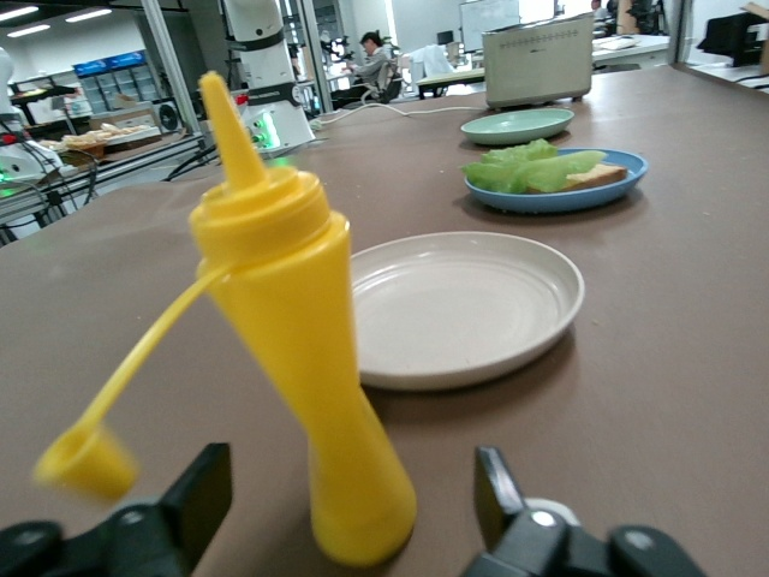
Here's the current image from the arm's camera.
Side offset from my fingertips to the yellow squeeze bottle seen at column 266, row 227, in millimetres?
18 millimetres left
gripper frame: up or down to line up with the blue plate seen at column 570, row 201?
up
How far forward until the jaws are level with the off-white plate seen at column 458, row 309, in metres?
~0.166 metres
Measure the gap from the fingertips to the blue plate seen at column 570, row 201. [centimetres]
~37.6 centimetres
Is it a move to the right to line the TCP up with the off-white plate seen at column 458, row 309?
yes
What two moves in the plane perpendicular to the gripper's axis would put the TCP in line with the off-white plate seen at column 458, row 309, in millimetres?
62 millimetres right, then 27 millimetres up
